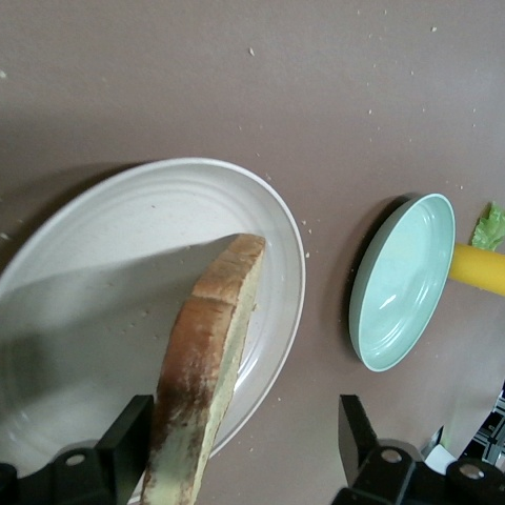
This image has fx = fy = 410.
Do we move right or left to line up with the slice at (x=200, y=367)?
left

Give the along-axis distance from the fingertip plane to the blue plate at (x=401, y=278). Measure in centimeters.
30.7

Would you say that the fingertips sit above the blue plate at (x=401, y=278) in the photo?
no

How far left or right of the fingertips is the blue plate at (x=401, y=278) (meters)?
0.158 to the right

